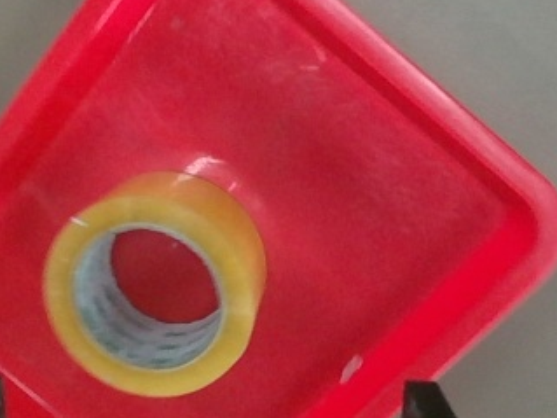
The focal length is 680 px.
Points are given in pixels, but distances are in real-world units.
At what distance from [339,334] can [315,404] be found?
4.7 centimetres

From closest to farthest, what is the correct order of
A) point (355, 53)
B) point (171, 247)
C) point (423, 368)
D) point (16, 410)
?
1. point (355, 53)
2. point (423, 368)
3. point (171, 247)
4. point (16, 410)

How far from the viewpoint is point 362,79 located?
13.73 inches

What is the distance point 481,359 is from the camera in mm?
390

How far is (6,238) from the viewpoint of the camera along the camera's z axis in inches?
15.93

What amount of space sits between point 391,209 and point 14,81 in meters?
0.223

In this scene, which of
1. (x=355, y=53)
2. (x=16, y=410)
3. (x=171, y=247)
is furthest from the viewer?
(x=16, y=410)

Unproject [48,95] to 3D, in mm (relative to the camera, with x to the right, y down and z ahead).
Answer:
(-121, -59, 346)

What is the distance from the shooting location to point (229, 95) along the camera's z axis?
1.186 feet

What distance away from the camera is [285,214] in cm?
37.9

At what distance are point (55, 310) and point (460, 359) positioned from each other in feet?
0.737

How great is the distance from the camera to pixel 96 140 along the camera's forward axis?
379mm

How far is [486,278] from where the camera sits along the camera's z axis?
35.9cm

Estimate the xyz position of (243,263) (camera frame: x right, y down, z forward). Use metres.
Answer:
(-0.018, 0.026, 0.339)

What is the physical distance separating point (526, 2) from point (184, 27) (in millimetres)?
175

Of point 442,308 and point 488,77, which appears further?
point 442,308

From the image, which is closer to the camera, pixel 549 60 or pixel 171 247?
pixel 549 60

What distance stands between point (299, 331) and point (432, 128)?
0.461ft

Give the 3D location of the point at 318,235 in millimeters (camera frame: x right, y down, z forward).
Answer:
(22, 14, 380)

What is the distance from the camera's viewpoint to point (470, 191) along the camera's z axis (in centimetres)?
36.0

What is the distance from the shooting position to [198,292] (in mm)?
400

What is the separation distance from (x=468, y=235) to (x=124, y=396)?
0.230 m

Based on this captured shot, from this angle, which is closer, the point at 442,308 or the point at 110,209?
the point at 110,209
